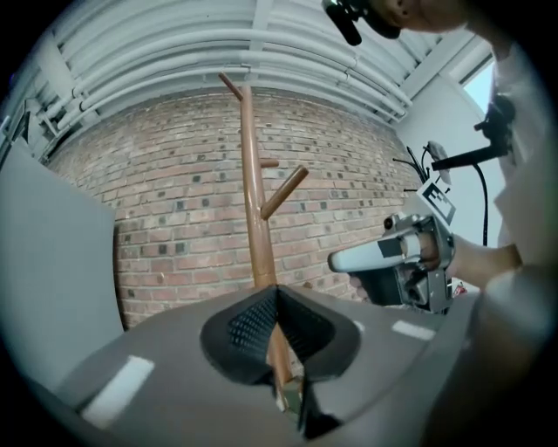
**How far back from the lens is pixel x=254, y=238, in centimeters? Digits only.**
18.8

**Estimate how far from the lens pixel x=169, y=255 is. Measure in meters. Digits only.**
0.429

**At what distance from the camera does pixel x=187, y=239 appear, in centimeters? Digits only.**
46.0

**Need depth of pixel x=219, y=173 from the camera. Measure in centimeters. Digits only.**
55.4

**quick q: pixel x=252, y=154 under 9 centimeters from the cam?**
No

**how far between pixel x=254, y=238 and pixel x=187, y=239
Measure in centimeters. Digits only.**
42.7

